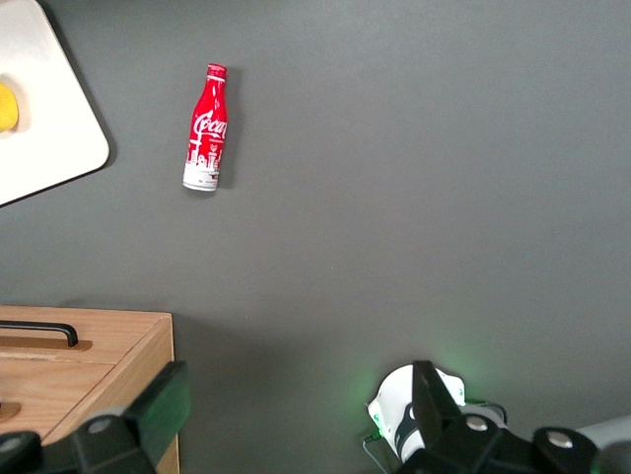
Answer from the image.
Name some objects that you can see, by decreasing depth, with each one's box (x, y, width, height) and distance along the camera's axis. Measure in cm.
white board: [0, 0, 109, 205], 59.5 cm
red Coca-Cola bottle: [182, 63, 46, 129], 56.1 cm
wooden drawer box: [0, 306, 179, 168], 47.2 cm

